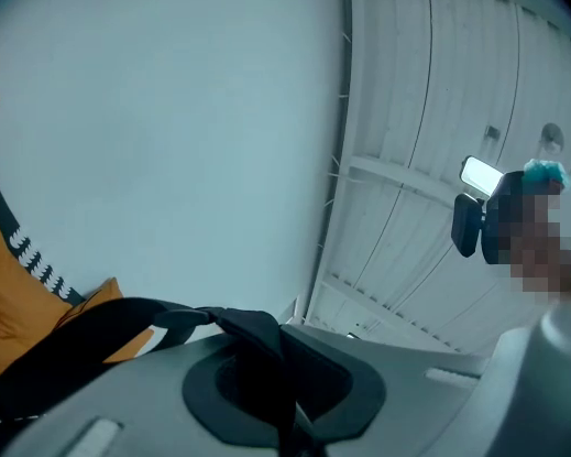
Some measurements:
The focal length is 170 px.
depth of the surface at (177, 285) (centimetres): 88
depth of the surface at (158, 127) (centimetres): 53
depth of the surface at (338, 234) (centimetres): 251
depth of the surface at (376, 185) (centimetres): 183
